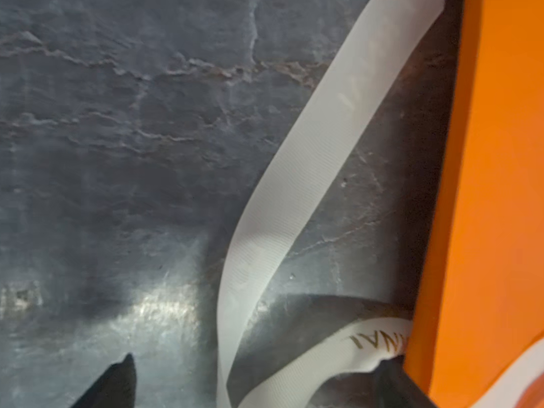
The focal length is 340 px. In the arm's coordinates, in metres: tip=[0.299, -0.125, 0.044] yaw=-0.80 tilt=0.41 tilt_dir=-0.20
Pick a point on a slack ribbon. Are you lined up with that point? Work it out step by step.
Slack ribbon: pixel (320, 147)
Where the gripper would land: (211, 316)
Error right in the image ≈ 0.042 m
Error up in the image ≈ 0.057 m
Image right, in the arm's axes = (cos(yaw), sin(yaw)) = (cos(-0.80), sin(-0.80)) = (0.697, -0.717)
Image up, in the arm's axes = (-sin(yaw), cos(yaw)) = (0.717, 0.697)
Move = error right × image right + error up × image up = 0.042 × (0.697, -0.717) + 0.057 × (0.717, 0.697) = (0.070, 0.010) m
Goal = tip + move = (0.299, -0.125) + (0.070, 0.010) = (0.369, -0.115) m
Distance to move = √(0.070² + 0.010²) = 0.071 m
Lined up (within 0.02 m)? 0.071 ≥ 0.02, so no
